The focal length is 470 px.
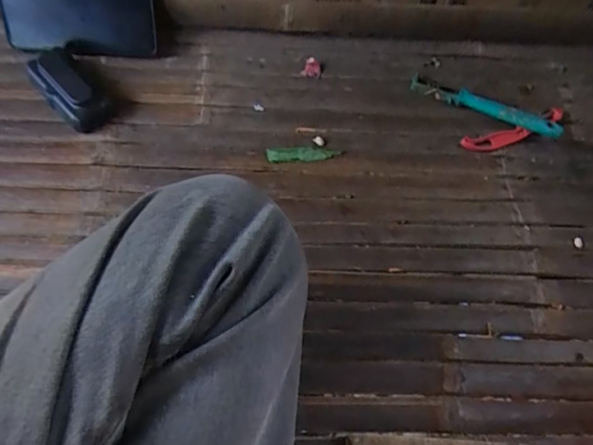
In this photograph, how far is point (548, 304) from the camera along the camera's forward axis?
44.9 centimetres

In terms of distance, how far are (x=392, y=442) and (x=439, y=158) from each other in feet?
0.958

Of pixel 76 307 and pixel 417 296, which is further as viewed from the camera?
pixel 417 296

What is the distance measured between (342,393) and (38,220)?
32.8 cm

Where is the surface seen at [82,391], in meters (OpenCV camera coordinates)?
(-0.108, 0.085, 0.238)

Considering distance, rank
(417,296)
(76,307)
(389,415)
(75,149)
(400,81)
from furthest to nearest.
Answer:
(400,81), (75,149), (417,296), (389,415), (76,307)

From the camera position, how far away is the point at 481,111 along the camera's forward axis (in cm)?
53.5

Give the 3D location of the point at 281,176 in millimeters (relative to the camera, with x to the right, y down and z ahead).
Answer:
(-16, -48, 490)

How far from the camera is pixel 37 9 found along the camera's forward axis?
0.555 m

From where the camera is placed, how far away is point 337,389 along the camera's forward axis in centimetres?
40.3

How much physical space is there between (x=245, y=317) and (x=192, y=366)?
0.126 ft

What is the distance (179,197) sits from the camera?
290 millimetres

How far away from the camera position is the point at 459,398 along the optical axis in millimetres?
404

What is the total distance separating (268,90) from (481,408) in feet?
1.263

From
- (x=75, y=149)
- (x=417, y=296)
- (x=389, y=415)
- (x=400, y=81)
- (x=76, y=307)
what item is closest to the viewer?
(x=76, y=307)

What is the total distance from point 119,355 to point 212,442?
6.6 cm

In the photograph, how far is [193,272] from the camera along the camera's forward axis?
26.3 cm

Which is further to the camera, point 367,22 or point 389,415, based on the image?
point 367,22

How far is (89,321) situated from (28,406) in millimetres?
49

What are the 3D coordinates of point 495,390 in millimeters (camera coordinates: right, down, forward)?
(174, 146, 411)

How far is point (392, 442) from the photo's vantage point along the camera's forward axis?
0.369 m

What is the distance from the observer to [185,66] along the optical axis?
1.811 ft
